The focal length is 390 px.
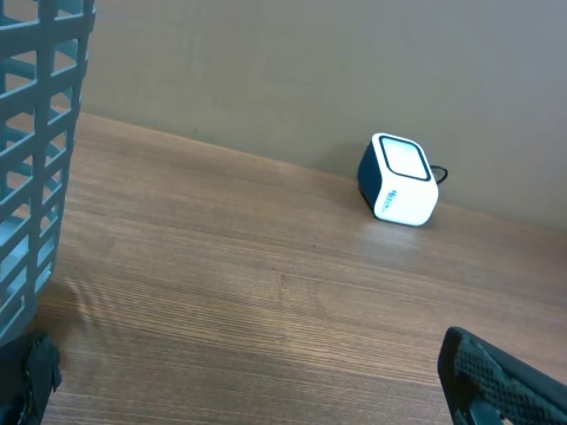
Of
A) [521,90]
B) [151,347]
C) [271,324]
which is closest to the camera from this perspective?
[151,347]

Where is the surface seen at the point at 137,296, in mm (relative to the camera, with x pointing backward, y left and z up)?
(-303, 119, -69)

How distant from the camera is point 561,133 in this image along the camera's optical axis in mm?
665

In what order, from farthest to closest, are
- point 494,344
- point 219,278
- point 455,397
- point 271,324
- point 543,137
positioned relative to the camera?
point 543,137 > point 494,344 > point 219,278 > point 271,324 > point 455,397

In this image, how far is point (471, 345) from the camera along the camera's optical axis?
8.6 centimetres

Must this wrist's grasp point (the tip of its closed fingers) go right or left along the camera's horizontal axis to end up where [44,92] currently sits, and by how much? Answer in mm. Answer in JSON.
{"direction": "left", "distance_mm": 98}

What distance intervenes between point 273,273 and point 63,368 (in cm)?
20.5

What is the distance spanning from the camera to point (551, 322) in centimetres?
46.9

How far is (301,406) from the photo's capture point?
0.894 ft

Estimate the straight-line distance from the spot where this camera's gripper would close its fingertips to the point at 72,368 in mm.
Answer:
203

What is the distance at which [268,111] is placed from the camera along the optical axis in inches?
23.91

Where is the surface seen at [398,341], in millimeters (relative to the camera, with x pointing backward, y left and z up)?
(-361, -105, -119)

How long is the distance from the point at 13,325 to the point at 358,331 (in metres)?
0.273

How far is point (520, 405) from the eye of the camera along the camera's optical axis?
7.1 cm

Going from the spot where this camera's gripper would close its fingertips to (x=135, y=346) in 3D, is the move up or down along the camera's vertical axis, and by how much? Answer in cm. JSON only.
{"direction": "down", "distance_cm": 6.3}

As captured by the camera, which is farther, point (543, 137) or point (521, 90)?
point (543, 137)

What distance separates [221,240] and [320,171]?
28.4 centimetres

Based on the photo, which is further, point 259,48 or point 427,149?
point 427,149

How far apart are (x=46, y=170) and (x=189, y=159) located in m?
0.344

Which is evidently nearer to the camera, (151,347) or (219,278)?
(151,347)

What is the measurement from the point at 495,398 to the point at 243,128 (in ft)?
1.890

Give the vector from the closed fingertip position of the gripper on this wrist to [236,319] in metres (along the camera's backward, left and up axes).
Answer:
(-0.225, 0.030, -0.056)

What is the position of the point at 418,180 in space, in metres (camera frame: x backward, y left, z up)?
(-0.551, -0.186, 0.045)

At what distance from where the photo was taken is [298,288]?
378 millimetres

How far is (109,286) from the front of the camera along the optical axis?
303 mm

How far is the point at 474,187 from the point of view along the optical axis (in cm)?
70.5

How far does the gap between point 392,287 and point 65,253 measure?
1.087 ft
